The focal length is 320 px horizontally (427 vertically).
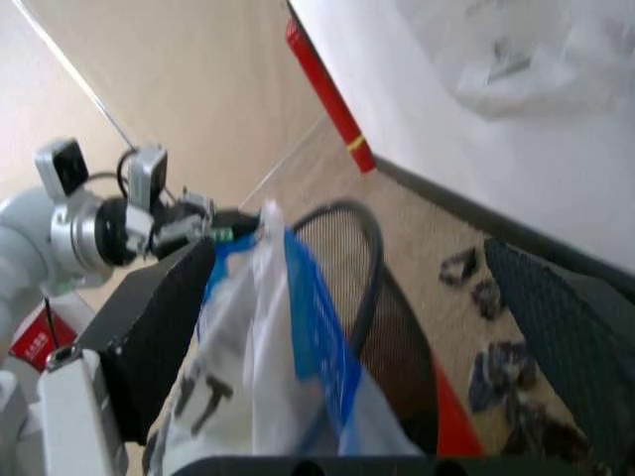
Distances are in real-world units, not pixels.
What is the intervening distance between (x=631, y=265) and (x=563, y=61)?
0.175 m

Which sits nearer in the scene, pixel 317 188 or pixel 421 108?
pixel 421 108

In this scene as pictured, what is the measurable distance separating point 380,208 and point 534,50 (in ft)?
2.043

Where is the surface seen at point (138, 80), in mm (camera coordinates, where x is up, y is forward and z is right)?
(756, 2029, -1120)

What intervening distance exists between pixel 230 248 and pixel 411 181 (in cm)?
52.7

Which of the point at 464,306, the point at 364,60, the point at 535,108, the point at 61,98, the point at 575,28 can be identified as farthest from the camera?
the point at 61,98

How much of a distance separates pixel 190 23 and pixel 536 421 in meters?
2.255

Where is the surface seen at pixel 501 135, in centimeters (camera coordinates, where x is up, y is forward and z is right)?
(9.0, 36.9, 21.6)

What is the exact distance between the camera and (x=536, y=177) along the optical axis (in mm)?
356

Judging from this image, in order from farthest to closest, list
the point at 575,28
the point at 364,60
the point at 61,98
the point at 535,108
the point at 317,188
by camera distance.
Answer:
the point at 61,98, the point at 317,188, the point at 364,60, the point at 535,108, the point at 575,28

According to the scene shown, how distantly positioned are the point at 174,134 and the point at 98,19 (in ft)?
2.038

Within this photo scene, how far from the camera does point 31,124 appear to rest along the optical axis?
1.929 m

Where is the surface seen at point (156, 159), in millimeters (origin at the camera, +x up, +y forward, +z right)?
(68, 359, -178)

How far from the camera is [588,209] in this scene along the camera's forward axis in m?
0.311

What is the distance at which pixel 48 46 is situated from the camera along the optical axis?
1.848 meters

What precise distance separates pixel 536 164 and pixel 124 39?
2.290 m

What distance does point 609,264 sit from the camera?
32.5 centimetres

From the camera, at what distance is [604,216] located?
29.8 centimetres

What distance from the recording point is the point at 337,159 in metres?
1.429

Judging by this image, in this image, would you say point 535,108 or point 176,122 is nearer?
point 535,108

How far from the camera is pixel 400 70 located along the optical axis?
511 millimetres

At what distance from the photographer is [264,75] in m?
2.177

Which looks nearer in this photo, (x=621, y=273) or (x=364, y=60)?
(x=621, y=273)
